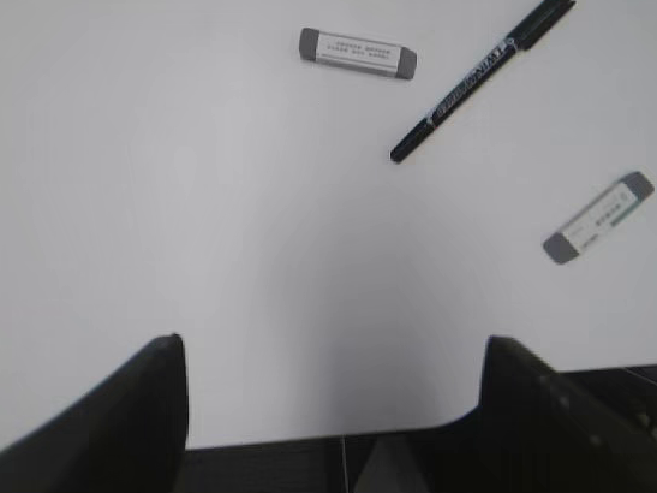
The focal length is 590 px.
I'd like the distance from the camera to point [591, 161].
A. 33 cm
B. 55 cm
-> A.
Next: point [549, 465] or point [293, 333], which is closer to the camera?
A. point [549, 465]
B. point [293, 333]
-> A.
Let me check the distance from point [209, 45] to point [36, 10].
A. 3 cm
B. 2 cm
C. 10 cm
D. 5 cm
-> C.
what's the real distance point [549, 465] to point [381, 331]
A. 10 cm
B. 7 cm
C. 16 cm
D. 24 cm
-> D.
